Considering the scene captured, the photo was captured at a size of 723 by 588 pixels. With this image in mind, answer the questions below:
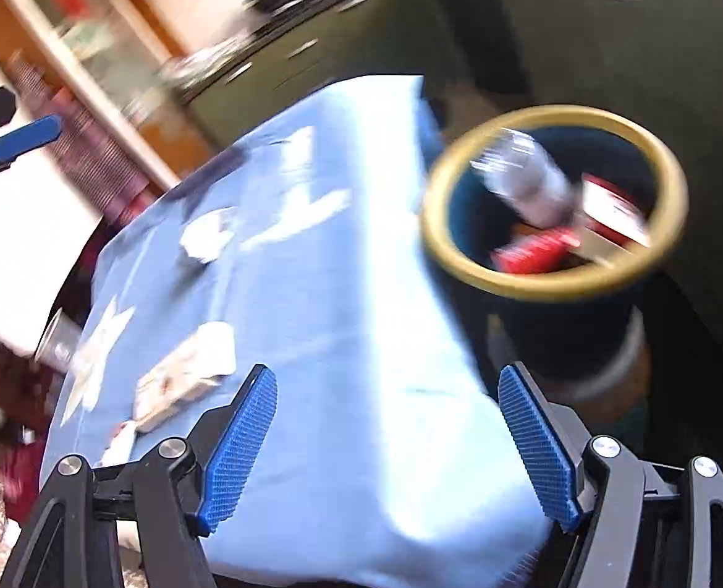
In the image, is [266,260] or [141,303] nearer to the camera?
[266,260]

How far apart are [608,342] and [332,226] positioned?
1.080 ft

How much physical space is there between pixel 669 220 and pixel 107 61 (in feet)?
6.298

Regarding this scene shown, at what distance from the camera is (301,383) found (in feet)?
0.767

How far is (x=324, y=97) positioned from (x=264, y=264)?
289mm

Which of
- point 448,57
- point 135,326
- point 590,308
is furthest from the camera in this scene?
point 448,57

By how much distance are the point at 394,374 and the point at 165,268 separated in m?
0.398

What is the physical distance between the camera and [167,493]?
61mm

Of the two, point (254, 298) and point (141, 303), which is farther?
point (141, 303)

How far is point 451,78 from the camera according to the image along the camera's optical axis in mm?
1745

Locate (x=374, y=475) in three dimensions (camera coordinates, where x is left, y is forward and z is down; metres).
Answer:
(-0.005, 0.175, 0.091)

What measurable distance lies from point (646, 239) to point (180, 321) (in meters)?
0.421

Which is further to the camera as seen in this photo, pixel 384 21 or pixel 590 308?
pixel 384 21

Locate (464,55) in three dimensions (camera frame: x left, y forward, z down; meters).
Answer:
(-0.448, 1.411, -1.058)

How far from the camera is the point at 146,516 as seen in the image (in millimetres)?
54

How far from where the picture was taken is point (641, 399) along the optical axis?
0.439 m

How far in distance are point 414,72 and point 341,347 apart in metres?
1.898

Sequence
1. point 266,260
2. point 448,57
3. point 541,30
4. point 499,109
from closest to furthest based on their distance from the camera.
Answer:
point 266,260, point 541,30, point 499,109, point 448,57

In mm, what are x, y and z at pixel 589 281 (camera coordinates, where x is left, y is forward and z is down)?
(-149, 217, -7)

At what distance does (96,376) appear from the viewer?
41.8 cm

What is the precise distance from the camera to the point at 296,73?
5.375 ft

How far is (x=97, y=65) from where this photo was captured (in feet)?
3.607

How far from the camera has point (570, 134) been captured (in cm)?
32.8
